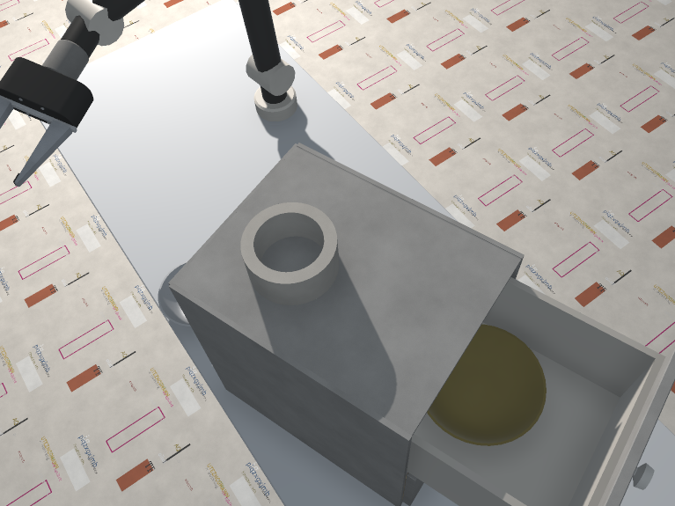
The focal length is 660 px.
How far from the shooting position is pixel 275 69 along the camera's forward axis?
47.42 inches

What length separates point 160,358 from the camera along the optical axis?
1.964 m

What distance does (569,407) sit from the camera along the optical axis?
2.628ft

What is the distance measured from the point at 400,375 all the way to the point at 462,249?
16.7 cm

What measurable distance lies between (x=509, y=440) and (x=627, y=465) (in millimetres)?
149

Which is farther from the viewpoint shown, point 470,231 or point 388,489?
point 388,489

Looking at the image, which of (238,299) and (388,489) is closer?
(238,299)

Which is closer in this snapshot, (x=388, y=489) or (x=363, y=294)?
(x=363, y=294)

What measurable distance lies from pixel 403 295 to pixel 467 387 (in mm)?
182

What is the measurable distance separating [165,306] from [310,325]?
45.0 cm

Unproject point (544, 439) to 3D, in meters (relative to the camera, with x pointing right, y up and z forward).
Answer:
(0.246, -0.222, 0.783)

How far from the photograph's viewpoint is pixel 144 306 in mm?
2060

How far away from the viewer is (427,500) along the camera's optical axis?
915 millimetres

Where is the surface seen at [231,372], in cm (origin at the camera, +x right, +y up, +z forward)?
(-14.5, -16.3, 89.4)

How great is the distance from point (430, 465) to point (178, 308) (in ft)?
1.811

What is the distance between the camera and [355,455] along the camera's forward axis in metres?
0.823

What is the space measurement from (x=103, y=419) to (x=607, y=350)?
5.037 feet

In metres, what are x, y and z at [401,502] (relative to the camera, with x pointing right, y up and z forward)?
(0.088, -0.343, 0.902)

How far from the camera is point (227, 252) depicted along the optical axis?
29.79 inches

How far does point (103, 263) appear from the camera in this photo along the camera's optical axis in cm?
215.3

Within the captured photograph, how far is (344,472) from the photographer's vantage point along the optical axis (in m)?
0.941
